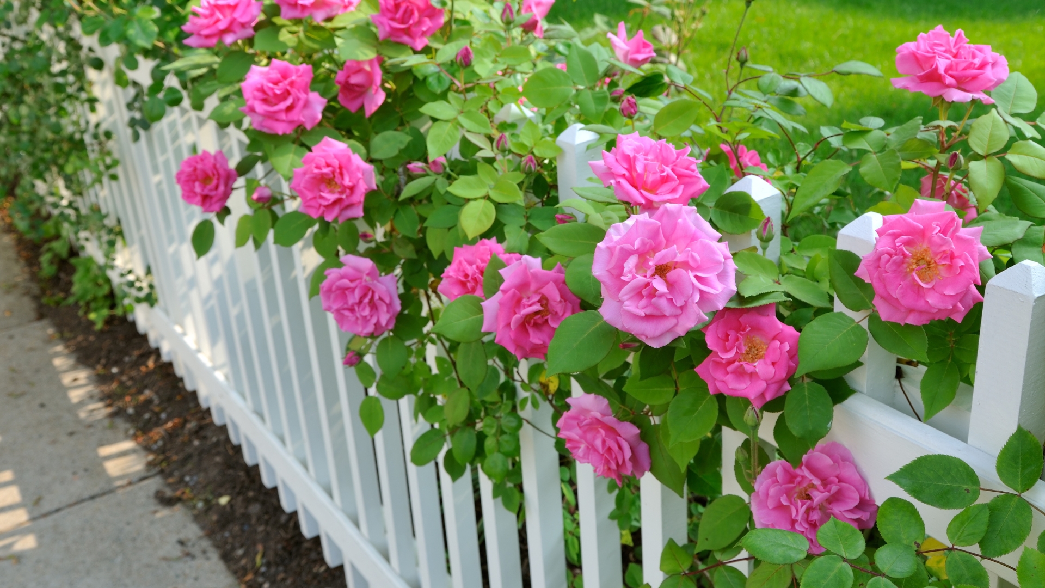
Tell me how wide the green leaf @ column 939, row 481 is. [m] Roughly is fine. 0.03 metres.
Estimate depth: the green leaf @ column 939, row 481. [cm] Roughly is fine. 75 centimetres.
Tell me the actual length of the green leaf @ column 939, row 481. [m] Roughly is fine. 0.06 metres.
